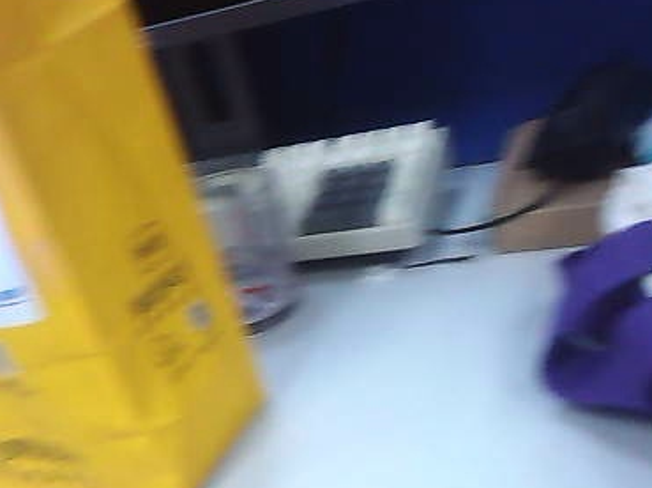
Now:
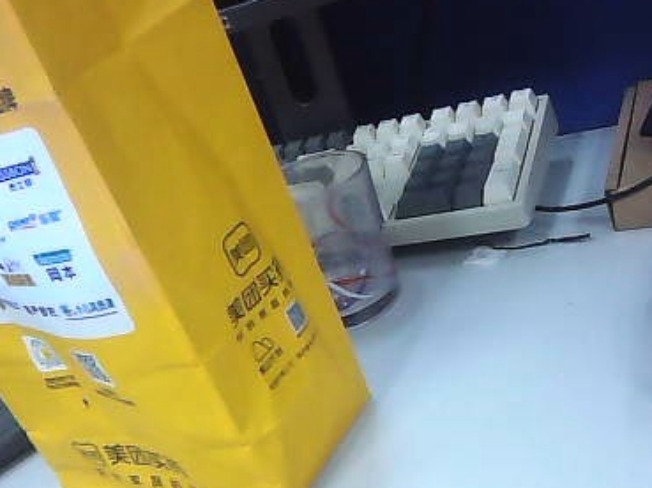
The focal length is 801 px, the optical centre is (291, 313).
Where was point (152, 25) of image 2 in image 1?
[73, 32]
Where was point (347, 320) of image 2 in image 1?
[248, 328]
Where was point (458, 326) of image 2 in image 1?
[353, 335]
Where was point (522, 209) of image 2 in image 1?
[414, 230]
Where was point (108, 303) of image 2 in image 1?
[17, 292]
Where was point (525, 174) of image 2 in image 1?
[419, 198]
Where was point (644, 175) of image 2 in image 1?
[523, 204]
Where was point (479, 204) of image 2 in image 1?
[376, 224]
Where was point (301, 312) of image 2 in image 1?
[204, 311]
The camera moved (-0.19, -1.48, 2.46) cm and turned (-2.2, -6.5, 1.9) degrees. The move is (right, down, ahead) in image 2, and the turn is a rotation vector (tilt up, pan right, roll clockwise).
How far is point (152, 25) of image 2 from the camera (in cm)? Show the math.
In image 1: (73, 32)
Lens distortion: small
Without the rotation = (73, 32) rotated by (2.2, 6.5, -1.9) degrees = (156, 10)
Shift in y = 10 − 25 = -15 px
Pixels from centre = 10 − 313 = -303 px
Depth = (focal length × move down − pixels from centre × move ahead) / shift = (801 × (-1.48) − (-303) × 2.46) / (-15) = (-1185.48 − (-745.38)) / (-15) = -440.1 / (-15) = 29.3 cm
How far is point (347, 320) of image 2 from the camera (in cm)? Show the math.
In image 1: (248, 328)
Lens distortion: small
Without the rotation = (248, 328) rotated by (2.2, 6.5, -1.9) degrees = (339, 297)
Shift in y = 297 − 320 = -23 px
Pixels from centre = 297 − 313 = -16 px
Depth = (focal length × move down − pixels from centre × move ahead) / shift = (801 × (-1.48) − (-16) × 2.46) / (-23) = (-1185.48 − (-39.36)) / (-23) = -1146.12 / (-23) = 49.8 cm
